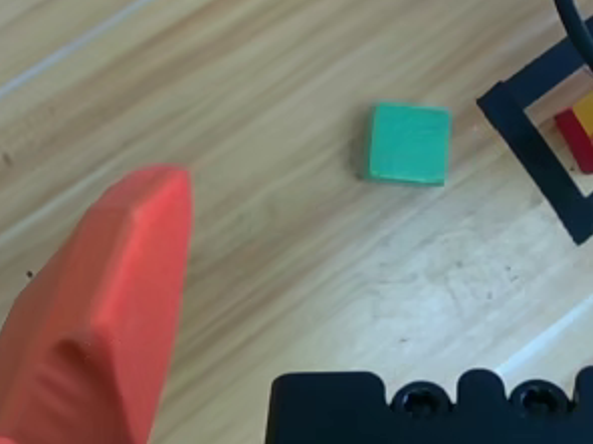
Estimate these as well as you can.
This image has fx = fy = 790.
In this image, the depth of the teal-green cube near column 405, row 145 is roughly 40.4cm.
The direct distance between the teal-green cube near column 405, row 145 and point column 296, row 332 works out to 12.1cm.
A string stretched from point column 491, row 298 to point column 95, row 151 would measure 23.4cm.
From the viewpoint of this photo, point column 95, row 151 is 44.2cm away.
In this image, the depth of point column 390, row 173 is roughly 40.4cm.
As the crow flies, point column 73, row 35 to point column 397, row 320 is 23.9cm.
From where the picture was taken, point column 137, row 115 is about 44.2cm away.
